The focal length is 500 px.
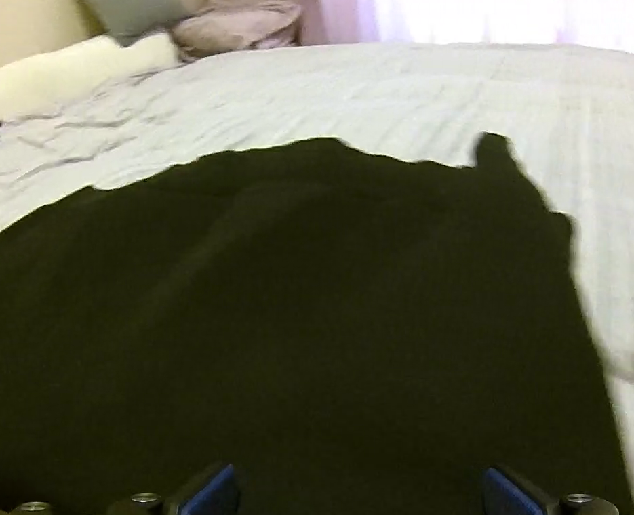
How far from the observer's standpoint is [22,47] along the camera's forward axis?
4.462 ft

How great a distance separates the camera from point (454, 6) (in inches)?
65.53

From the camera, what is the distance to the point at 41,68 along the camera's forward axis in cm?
132.2

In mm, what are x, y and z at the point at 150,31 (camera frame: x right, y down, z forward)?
(-600, -833, 1637)

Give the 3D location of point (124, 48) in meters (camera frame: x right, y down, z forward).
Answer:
(-0.647, -0.725, 1.525)

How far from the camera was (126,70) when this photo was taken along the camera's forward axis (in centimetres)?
150.1

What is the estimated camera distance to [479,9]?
162.8cm

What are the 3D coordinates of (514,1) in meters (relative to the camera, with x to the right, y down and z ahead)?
(0.657, -0.948, 1.553)

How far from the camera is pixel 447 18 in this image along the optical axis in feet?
5.59

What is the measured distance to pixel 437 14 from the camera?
67.34 inches

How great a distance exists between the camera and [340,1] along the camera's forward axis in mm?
1854

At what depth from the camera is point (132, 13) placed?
5.245 ft
